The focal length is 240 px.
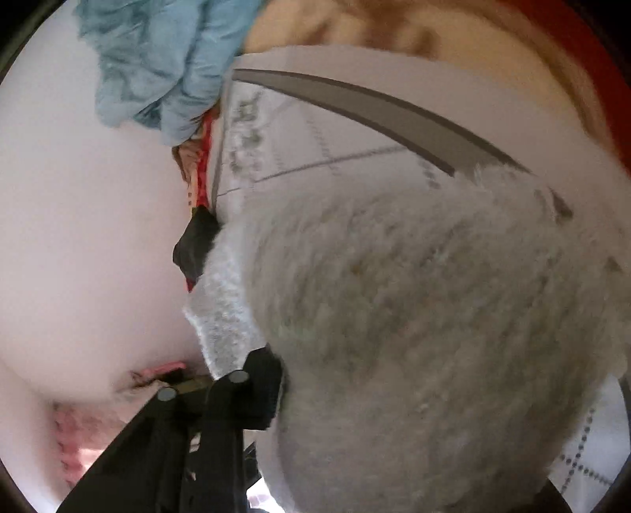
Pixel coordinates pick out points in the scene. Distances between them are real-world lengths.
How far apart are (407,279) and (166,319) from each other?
5.656ft

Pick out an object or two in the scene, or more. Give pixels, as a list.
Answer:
- sweater (434, 316)
- crumpled light blue cloth (158, 59)
- pale wall (79, 237)

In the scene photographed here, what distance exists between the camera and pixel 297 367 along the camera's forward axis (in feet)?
0.304

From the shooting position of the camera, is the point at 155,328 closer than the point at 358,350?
No

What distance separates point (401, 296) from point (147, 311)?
1660mm

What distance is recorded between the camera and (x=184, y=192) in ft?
3.345

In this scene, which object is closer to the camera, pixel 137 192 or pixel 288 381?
pixel 288 381

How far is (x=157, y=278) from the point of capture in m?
1.200

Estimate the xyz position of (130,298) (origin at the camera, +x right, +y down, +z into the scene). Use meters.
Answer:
(-1.122, 0.189, 1.160)

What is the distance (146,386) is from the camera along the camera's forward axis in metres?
1.430

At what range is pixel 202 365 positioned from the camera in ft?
6.188

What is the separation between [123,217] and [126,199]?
9.4cm

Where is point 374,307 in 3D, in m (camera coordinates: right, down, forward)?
(0.017, 0.012, 0.073)

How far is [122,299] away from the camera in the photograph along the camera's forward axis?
1.129 meters

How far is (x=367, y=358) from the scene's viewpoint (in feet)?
0.250

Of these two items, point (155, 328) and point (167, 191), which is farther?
point (155, 328)

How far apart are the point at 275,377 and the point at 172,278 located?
1.435 m

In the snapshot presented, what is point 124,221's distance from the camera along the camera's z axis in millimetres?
917
